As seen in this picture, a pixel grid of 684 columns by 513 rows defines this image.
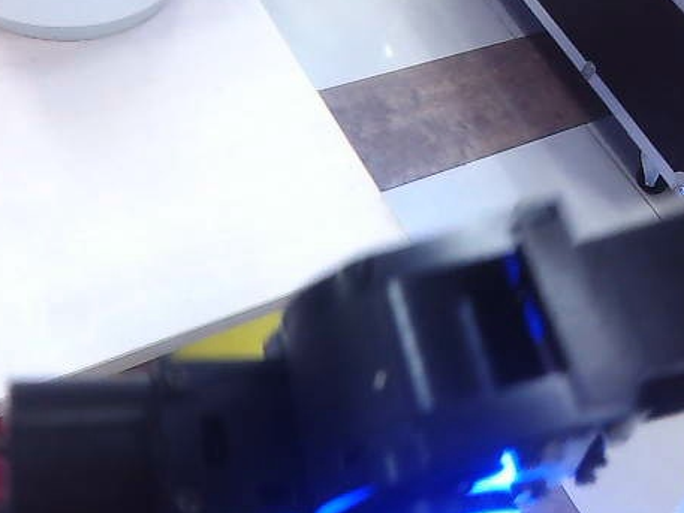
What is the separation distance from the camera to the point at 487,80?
1.756 metres

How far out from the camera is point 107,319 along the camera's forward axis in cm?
42.5

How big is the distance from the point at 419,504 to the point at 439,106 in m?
1.603

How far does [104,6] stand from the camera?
514mm

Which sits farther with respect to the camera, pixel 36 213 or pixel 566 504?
pixel 566 504

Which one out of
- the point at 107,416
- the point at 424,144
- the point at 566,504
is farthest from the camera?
the point at 424,144

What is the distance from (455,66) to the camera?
5.760 feet

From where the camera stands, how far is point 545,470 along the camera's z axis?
148 mm

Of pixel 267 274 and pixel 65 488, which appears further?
pixel 267 274

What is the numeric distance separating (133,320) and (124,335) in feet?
0.038

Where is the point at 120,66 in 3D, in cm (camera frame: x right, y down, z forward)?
(-17.4, -14.9, 53.2)

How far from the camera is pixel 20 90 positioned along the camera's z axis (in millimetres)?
499

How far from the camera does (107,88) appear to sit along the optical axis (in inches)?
20.41

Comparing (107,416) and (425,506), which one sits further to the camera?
(107,416)

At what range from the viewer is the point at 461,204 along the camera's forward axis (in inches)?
60.36

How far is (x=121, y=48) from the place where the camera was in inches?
21.35

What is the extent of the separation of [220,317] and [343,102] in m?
1.243

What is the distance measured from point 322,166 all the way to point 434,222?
991 millimetres

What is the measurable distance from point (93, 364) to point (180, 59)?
26.7 centimetres

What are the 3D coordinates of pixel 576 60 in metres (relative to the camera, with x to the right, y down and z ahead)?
(0.557, -0.466, 1.677)

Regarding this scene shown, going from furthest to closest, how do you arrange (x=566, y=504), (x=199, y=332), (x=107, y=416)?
1. (x=566, y=504)
2. (x=199, y=332)
3. (x=107, y=416)

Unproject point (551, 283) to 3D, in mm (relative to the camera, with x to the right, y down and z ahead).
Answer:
(43, 6, 142)

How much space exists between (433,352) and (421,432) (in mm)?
16
